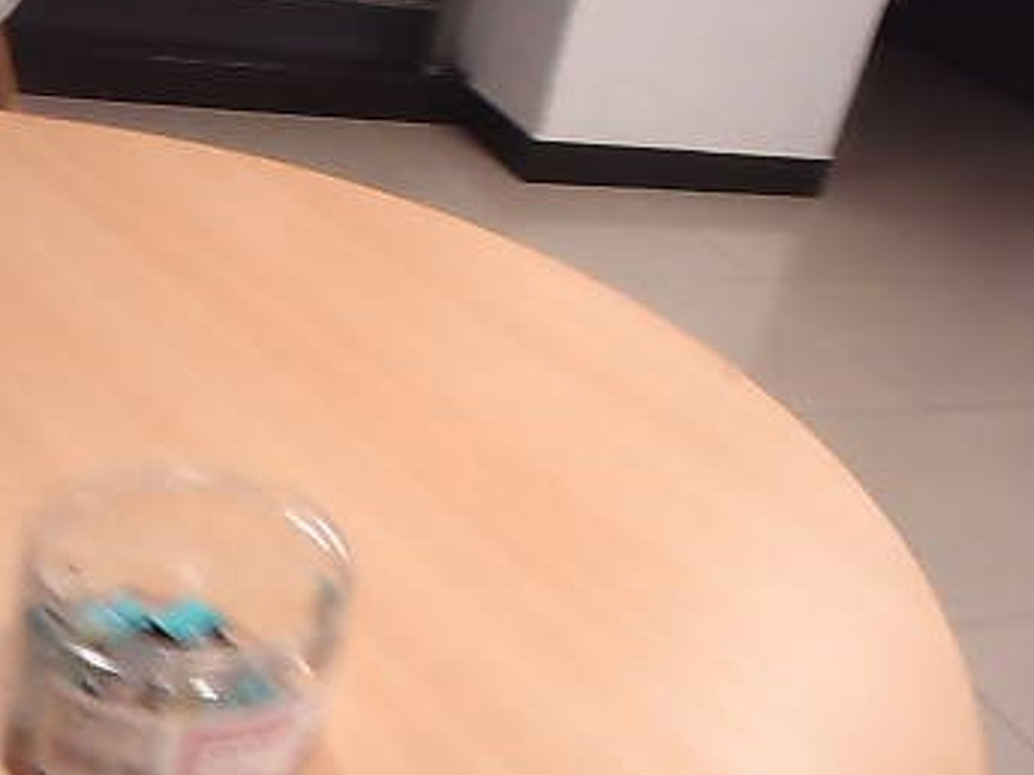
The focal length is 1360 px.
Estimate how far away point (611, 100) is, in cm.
348.7
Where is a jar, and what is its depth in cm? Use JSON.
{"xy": [184, 590], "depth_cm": 50.5}
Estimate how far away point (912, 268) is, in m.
3.561
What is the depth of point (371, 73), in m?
3.687
